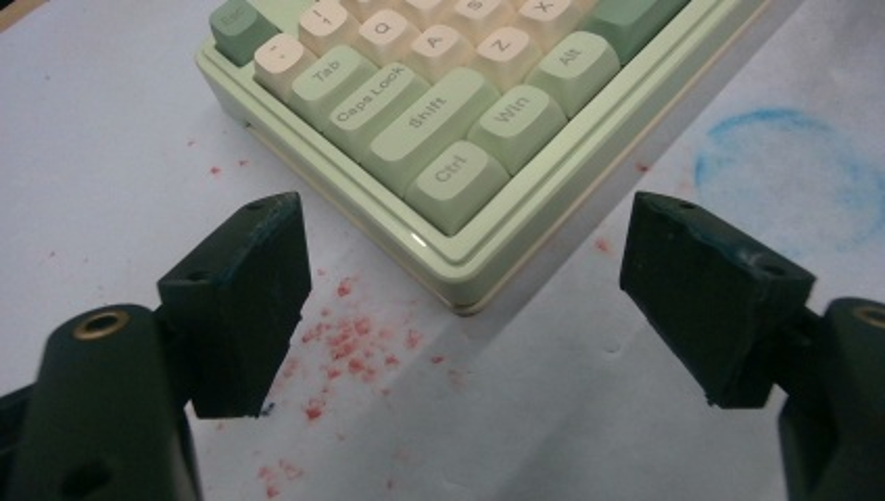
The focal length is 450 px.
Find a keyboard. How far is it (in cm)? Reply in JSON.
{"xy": [456, 111], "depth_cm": 12.1}
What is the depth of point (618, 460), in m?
0.102
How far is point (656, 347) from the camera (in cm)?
11.1
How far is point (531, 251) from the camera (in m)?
0.125
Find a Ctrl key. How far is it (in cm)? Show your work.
Position in the image: (466, 176)
Opposite edges: (425, 216), (486, 155)
Span in the image = sqrt((486 - 425)^2 + (216 - 155)^2) = 86 px
Actual span: about 2.1 cm
Distance = focal length * actual span / span in the image = 450 * 2.1 / 86 = 11.0 cm
